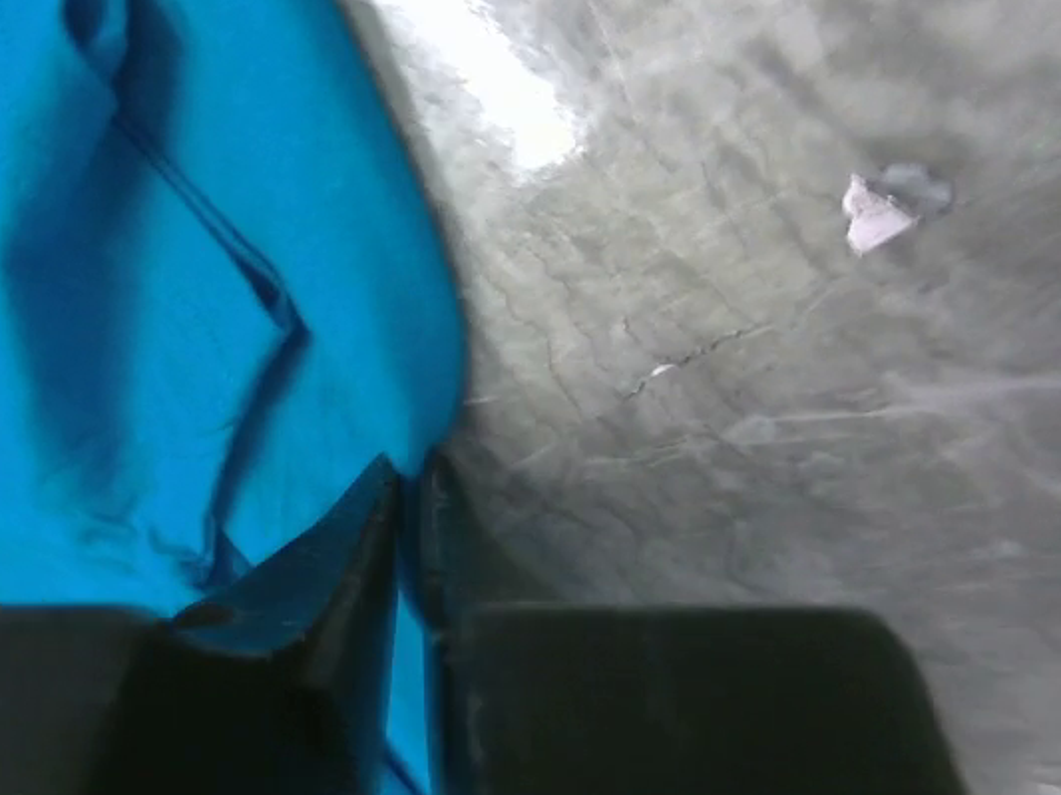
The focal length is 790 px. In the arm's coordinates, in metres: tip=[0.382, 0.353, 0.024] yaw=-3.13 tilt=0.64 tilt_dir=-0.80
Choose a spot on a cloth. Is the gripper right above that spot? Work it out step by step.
Cloth: at (120, 293)
Going straight down, the gripper lands at: (411, 471)
Offset right in the picture ≈ -0.059 m
Offset up in the picture ≈ 0.030 m
Picture right, in the arm's axes = (cos(yaw), sin(yaw)) = (cos(-3.13), sin(-3.13)) = (-1.000, -0.012)
Picture up, in the arm's axes = (-sin(yaw), cos(yaw)) = (0.012, -1.000)
Move = offset right · picture right + offset up · picture up = -0.059 · (-1.000, -0.012) + 0.030 · (0.012, -1.000) = (0.059, -0.029) m
Goal = tip + move = (0.382, 0.353) + (0.059, -0.029) = (0.441, 0.324) m
Distance to move = √(0.059² + (-0.029)²) = 0.066 m
Lined up (within 0.02 m)? 0.066 ≥ 0.02, so no
